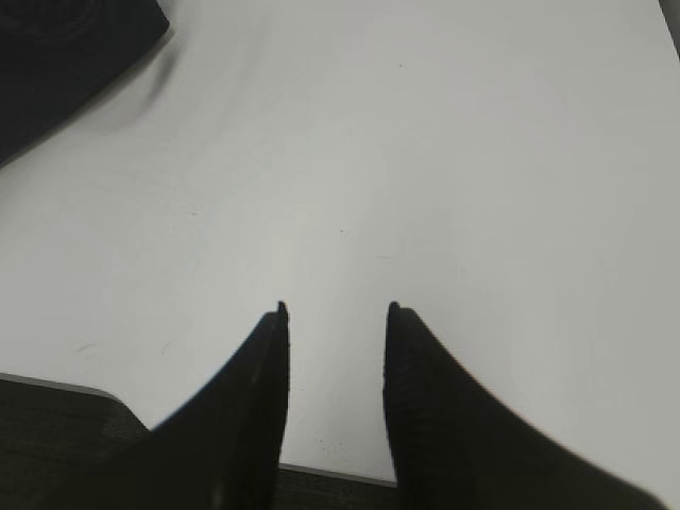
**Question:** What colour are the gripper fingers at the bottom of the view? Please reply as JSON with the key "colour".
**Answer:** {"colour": "black"}

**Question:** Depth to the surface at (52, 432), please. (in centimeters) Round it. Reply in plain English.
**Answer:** Looks like 112 cm.

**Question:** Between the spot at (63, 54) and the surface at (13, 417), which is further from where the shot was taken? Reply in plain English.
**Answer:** The surface at (13, 417) is the farther one.

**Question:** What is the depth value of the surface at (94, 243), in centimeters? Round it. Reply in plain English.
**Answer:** 39 cm.

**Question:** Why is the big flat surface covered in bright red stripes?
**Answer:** It isn't striped; the surface is a plain pale grey or white with a few small marks.

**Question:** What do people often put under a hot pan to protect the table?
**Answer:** A trivet

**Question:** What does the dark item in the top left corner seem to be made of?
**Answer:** Possibly fabric, but it's unclear

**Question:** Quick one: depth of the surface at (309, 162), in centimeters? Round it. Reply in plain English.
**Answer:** Maybe 45 cm.

